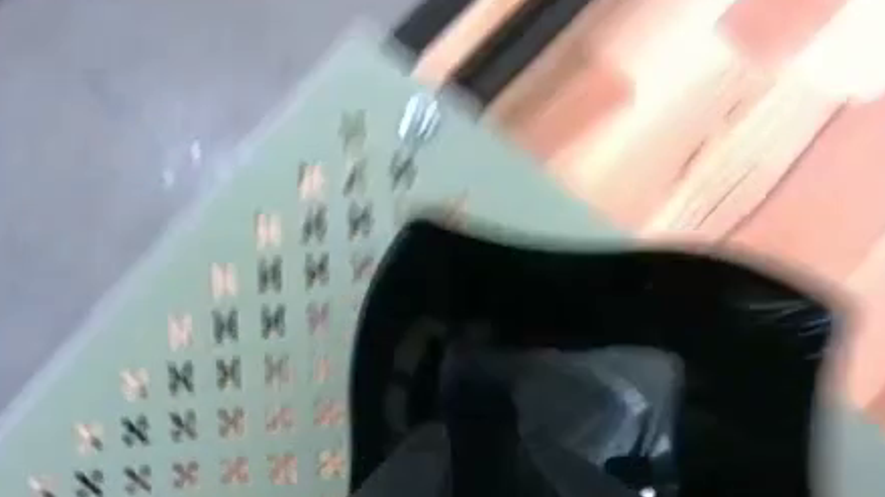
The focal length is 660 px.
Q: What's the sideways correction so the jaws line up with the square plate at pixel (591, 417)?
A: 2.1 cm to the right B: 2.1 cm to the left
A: A
